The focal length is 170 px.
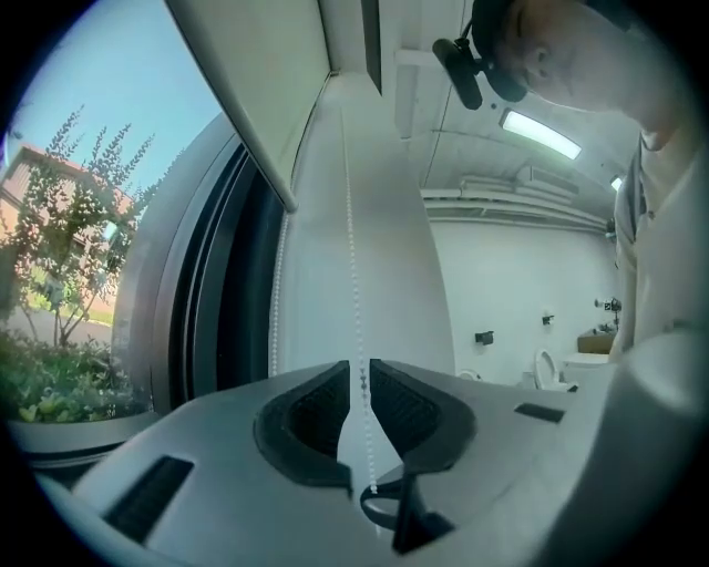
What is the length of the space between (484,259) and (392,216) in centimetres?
209.1

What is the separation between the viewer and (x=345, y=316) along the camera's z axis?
0.632ft

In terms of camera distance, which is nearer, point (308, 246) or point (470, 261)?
point (308, 246)

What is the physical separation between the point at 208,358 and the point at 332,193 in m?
0.276

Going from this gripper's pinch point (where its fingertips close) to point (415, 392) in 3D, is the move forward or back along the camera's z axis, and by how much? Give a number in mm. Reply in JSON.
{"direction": "back", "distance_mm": 53}

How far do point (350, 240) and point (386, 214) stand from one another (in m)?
0.065

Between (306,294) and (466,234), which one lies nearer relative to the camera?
(306,294)

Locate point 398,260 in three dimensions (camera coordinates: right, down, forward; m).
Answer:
(0.054, -0.027, 0.204)

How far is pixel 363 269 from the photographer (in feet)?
0.676

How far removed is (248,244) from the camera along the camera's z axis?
0.198 m

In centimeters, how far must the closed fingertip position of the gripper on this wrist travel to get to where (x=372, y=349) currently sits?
7.3

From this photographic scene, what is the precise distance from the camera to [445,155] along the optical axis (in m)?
1.299

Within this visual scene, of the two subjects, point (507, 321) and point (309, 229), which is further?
point (507, 321)

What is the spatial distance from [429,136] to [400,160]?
4.948 ft

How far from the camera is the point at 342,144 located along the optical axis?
28.4 cm

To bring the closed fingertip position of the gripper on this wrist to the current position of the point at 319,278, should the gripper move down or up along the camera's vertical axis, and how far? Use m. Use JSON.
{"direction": "up", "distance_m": 0.058}

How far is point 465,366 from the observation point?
1.395 metres

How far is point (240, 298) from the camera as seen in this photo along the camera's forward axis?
17.7cm

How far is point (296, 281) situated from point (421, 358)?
17.9 cm

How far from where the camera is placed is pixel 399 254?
0.207m

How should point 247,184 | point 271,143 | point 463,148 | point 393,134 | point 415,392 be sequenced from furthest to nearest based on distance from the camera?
point 463,148, point 393,134, point 247,184, point 271,143, point 415,392

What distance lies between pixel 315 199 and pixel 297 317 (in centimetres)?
18.2

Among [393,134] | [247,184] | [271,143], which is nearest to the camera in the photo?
[271,143]

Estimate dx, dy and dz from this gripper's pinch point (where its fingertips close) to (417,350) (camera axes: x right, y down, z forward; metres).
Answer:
(0.061, 0.023, 0.062)

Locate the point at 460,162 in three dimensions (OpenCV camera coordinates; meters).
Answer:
(1.086, -1.241, 1.342)

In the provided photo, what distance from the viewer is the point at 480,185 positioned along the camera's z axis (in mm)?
1400

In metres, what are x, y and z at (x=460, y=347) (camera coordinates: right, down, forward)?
(1.053, 0.656, 1.456)
